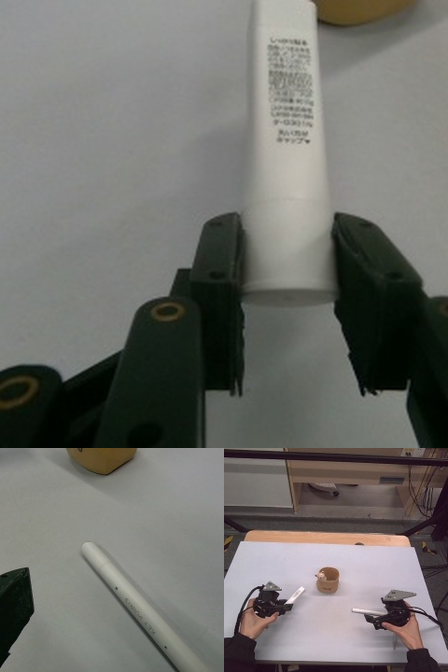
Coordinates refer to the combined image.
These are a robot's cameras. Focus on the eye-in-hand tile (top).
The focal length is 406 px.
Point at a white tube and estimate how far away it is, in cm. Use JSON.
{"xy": [284, 141], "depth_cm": 8.7}
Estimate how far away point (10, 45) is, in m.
0.158
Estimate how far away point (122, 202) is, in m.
0.141
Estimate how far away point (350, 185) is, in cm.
15.7
